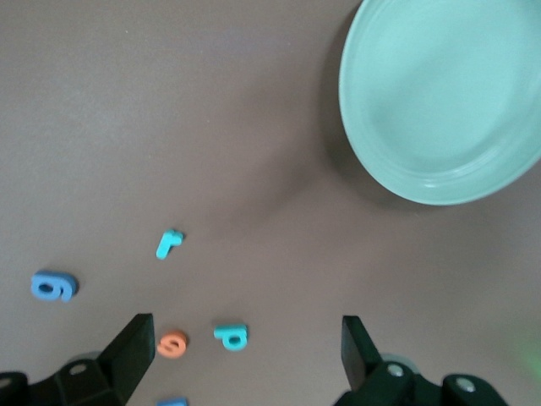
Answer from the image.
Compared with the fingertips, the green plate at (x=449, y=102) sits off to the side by sixteen centimetres to the right.
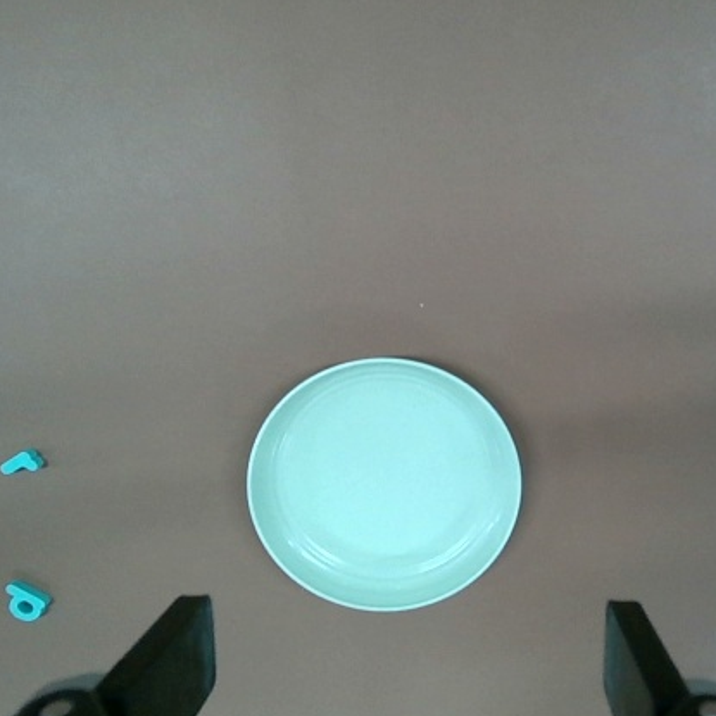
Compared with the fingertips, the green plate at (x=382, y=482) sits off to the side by four centimetres to the left.
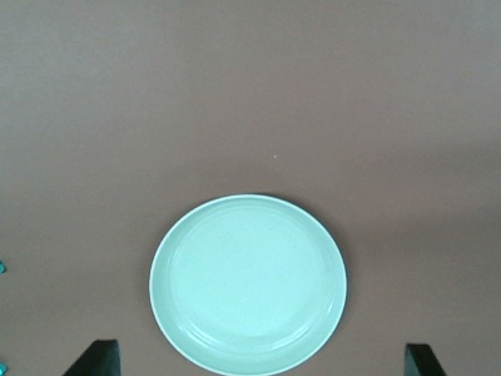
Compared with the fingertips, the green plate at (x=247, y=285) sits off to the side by four centimetres to the left.
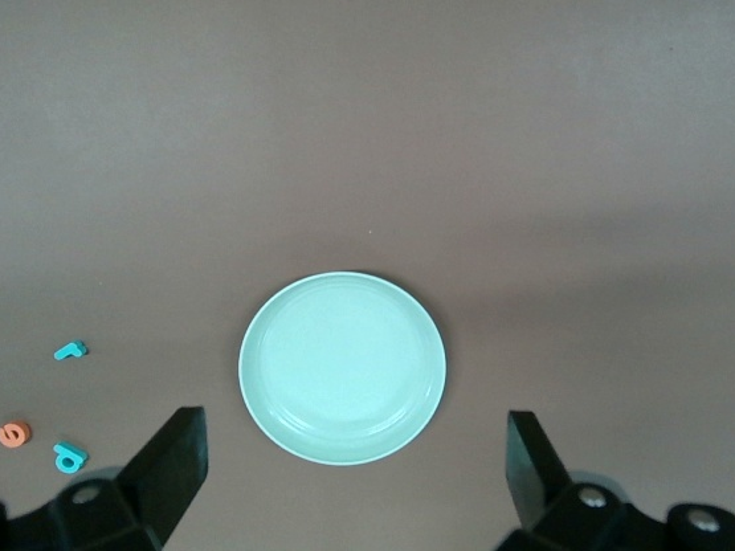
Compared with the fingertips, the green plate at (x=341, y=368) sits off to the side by four centimetres to the left.
